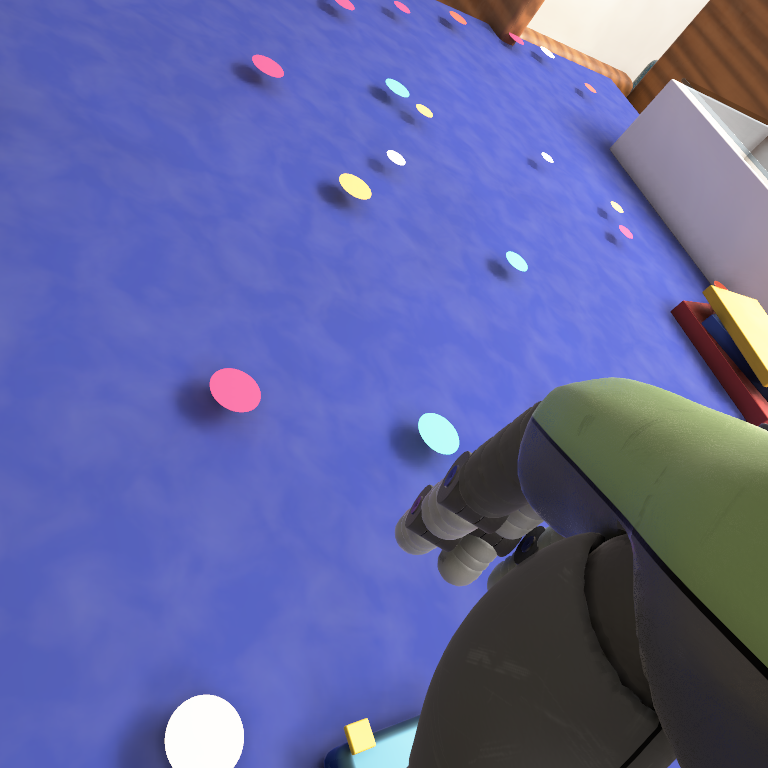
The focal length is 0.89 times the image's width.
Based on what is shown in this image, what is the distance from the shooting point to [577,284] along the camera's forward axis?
38.53 inches

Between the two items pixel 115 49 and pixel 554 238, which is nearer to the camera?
pixel 115 49

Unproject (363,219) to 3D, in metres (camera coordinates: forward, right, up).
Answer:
(0.794, -0.023, 0.189)

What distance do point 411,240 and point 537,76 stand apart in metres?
0.861

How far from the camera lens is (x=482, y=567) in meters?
0.212

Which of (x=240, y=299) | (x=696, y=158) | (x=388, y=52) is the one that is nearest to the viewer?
(x=240, y=299)

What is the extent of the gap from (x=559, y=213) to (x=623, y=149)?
0.417 meters

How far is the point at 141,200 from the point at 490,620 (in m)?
0.614

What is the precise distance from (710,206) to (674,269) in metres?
0.155

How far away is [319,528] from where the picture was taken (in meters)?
0.514

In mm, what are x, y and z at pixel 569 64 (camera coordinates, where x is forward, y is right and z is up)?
(1662, 445, 767)

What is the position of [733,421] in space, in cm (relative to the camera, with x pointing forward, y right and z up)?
(9.7, 4.9, -0.5)

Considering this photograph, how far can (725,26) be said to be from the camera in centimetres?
181.2

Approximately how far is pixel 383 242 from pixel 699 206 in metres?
0.774

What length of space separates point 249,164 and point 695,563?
0.740 metres

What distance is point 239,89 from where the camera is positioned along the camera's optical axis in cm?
82.3

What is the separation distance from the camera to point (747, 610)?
0.063 metres

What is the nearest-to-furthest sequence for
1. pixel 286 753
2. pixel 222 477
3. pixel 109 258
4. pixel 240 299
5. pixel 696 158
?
pixel 286 753 → pixel 222 477 → pixel 109 258 → pixel 240 299 → pixel 696 158

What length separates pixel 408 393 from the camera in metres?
0.655

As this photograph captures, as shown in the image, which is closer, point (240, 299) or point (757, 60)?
point (240, 299)

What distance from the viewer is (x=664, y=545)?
0.076 meters

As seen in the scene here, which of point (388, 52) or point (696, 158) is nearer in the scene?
point (388, 52)

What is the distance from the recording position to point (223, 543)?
46.8 centimetres
